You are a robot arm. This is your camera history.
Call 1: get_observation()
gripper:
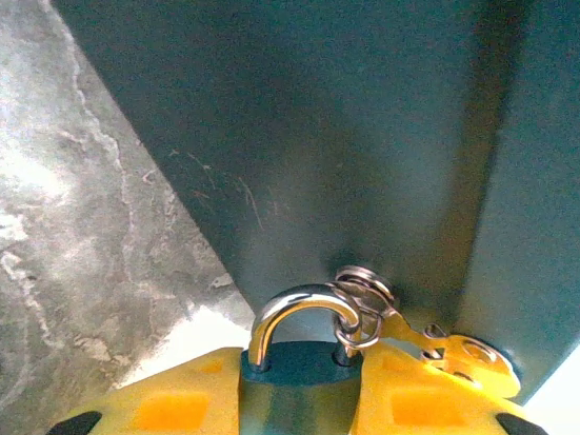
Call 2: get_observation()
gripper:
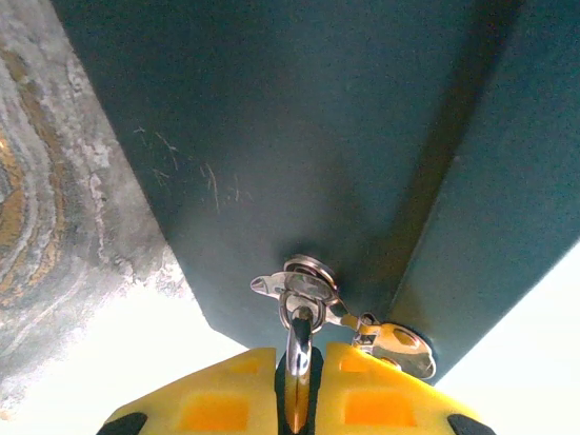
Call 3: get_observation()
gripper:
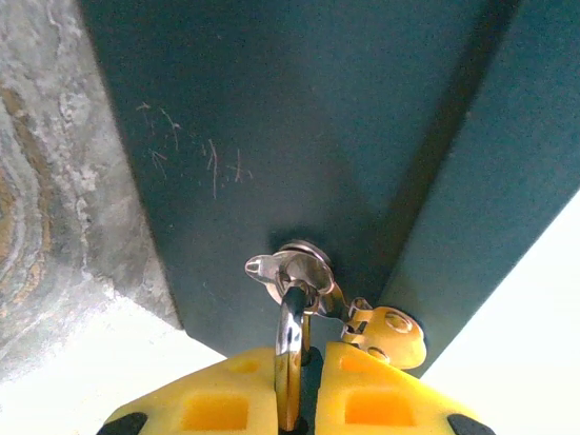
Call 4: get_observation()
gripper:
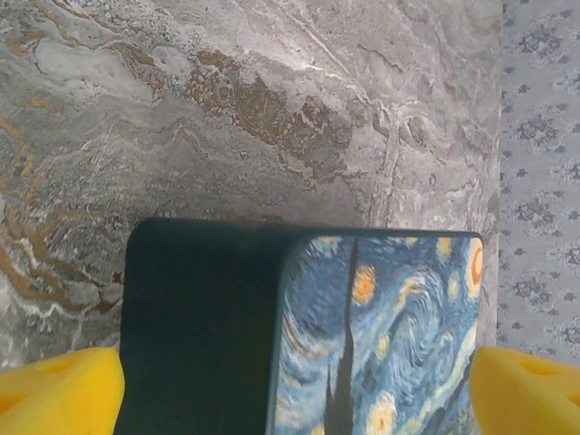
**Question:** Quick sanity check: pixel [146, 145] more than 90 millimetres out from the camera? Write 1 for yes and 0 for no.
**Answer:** 1

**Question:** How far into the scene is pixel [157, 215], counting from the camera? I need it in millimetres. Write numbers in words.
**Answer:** One hundred fifty-six millimetres

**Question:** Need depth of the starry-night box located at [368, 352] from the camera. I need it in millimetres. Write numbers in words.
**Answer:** One hundred thirty-three millimetres

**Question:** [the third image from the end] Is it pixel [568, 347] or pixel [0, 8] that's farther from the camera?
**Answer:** Pixel [568, 347]

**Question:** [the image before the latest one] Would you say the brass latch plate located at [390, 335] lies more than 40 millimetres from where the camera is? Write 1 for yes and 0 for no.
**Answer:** 1

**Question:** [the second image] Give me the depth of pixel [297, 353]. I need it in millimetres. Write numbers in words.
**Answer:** Seventy-two millimetres

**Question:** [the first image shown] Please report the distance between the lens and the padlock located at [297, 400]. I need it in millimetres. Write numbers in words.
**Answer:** Seventy-five millimetres

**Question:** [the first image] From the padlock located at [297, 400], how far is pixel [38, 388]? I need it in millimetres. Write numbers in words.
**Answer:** Forty-seven millimetres

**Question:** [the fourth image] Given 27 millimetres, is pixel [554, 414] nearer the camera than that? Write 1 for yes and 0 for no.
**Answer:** 0

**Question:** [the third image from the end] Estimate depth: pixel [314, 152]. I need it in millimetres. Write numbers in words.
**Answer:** Sixty-four millimetres

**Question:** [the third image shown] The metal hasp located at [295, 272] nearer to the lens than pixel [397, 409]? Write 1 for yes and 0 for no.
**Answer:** 0

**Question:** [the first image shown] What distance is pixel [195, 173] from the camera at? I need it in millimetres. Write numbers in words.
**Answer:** Eighty-one millimetres

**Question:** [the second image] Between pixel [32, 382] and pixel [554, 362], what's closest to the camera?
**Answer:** Pixel [32, 382]

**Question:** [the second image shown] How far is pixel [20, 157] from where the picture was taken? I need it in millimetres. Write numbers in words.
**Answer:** Sixty-four millimetres

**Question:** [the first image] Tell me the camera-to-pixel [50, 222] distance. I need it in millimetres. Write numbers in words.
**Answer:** Sixty-six millimetres

